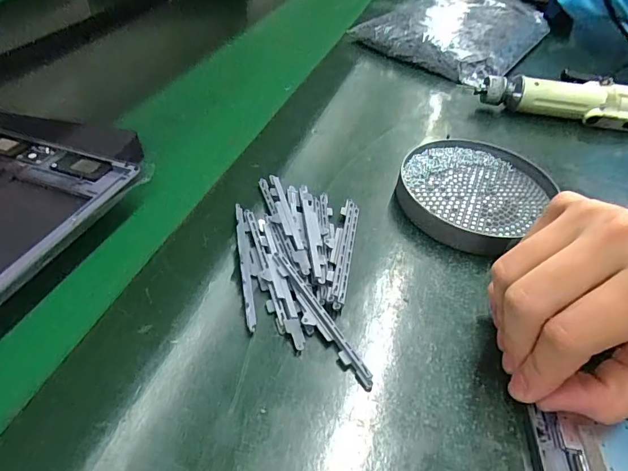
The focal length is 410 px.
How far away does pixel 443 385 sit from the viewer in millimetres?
211

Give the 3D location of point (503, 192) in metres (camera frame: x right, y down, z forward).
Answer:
(0.145, -0.033, 0.316)

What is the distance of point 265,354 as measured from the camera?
218 millimetres

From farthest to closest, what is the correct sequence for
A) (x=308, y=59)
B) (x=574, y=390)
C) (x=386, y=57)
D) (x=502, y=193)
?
(x=308, y=59) → (x=386, y=57) → (x=502, y=193) → (x=574, y=390)

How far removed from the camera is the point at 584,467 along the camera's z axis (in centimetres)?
18.3

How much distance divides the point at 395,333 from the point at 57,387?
16.9cm

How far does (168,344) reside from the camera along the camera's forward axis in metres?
0.211

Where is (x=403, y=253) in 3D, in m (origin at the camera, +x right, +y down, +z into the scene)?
(0.059, 0.012, 0.274)

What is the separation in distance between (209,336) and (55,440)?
7.7 cm

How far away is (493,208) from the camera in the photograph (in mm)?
301

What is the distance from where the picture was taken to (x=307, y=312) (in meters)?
0.228

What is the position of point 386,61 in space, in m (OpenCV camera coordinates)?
(0.086, -0.205, 0.490)

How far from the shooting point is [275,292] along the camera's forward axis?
0.779 feet

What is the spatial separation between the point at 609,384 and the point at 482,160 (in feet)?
0.668

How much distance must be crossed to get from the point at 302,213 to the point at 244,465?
161 mm

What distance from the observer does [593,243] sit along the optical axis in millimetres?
172

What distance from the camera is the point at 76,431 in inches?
7.01

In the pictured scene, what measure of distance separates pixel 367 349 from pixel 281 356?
0.151 ft

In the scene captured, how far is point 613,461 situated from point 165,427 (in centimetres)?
20.0

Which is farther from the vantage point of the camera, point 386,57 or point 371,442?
point 386,57

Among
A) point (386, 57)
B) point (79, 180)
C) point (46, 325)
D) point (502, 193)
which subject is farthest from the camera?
point (386, 57)

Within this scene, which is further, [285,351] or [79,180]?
[79,180]

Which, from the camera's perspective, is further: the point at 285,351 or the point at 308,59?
the point at 308,59
